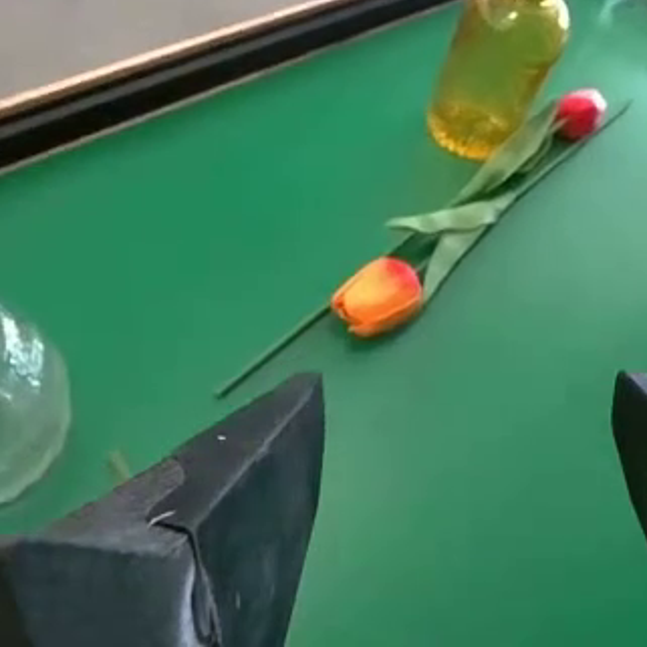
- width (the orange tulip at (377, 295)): 1.8 inches.
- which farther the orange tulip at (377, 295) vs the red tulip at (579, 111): The red tulip.
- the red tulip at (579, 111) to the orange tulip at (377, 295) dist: 8.7 inches.
